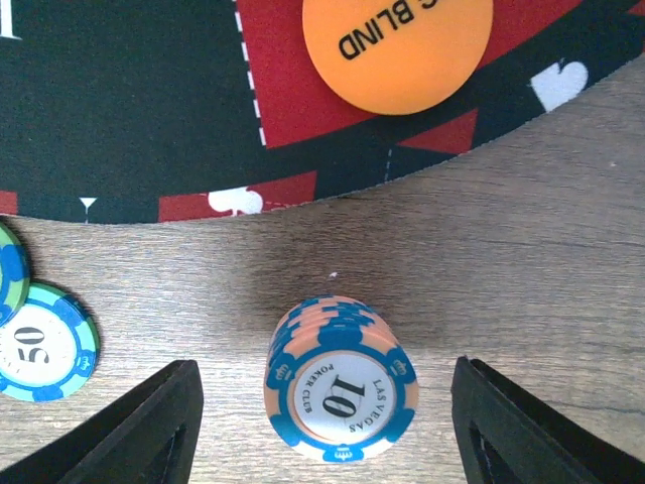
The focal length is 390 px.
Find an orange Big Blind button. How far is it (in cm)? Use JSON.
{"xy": [395, 57], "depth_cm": 10.2}
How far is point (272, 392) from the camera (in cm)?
10.0
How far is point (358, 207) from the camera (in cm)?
11.8
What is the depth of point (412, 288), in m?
0.123
